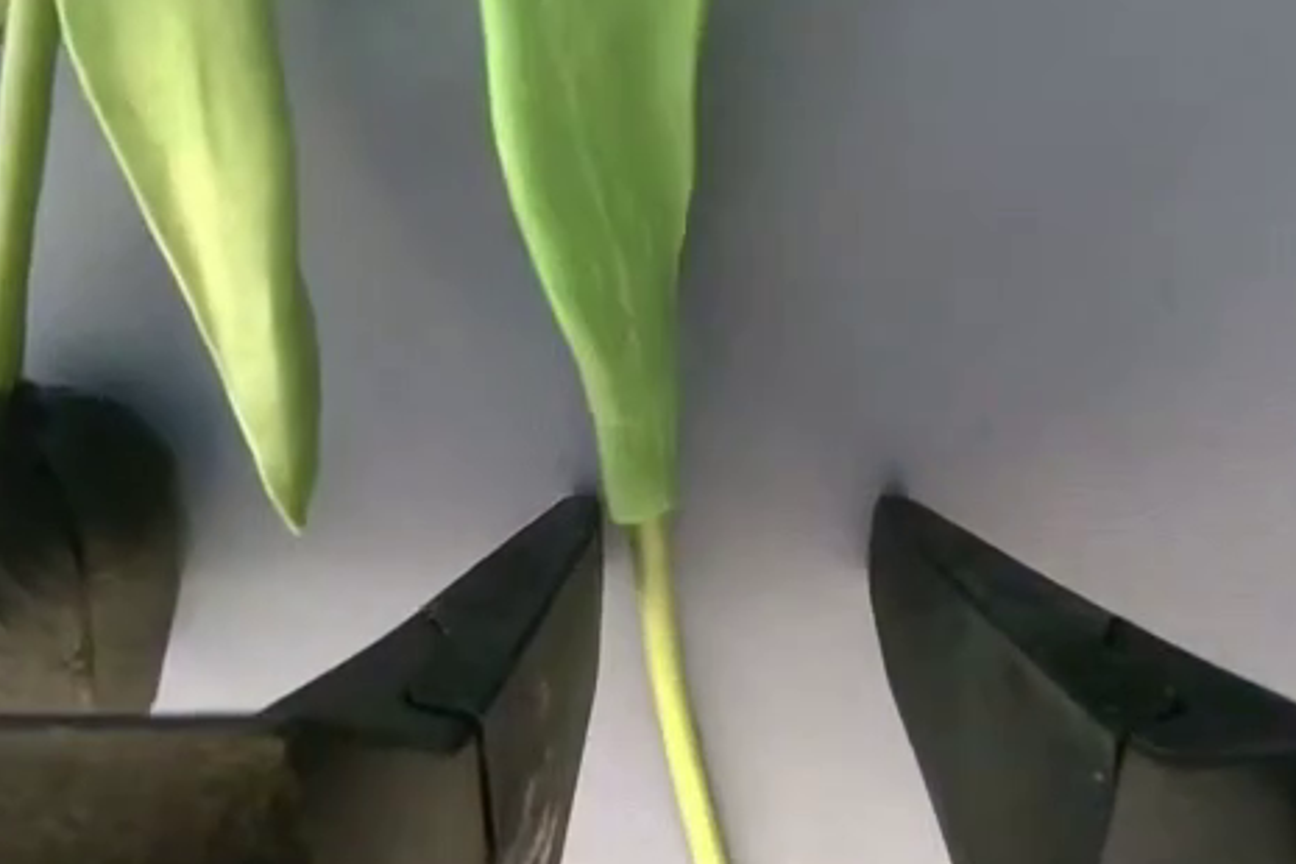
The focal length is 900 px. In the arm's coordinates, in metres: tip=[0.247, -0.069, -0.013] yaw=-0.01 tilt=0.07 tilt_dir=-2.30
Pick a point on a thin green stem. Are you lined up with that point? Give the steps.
Thin green stem: at (670, 687)
Spot straight below the gripper: (738, 535)
Gap right in the picture ≈ -0.008 m
Gap up in the picture ≈ -0.021 m
Picture right, in the arm's axes = (cos(yaw), sin(yaw)) = (cos(-0.01), sin(-0.01)) = (1.000, -0.010)
Picture up, in the arm's axes = (-sin(yaw), cos(yaw)) = (0.010, 1.000)
Move = gap right * picture right + gap up * picture up = -0.008 * (1.000, -0.010) + (-0.021) * (0.010, 1.000) = (-0.008, -0.021) m
Goal = tip + move = (0.247, -0.069) + (-0.008, -0.021) = (0.239, -0.090) m
Distance to move = sqrt((-0.008)^2 + (-0.021)^2) = 0.022 m
Lined up (within 0.02 m)? 0.022 >= 0.02, so no
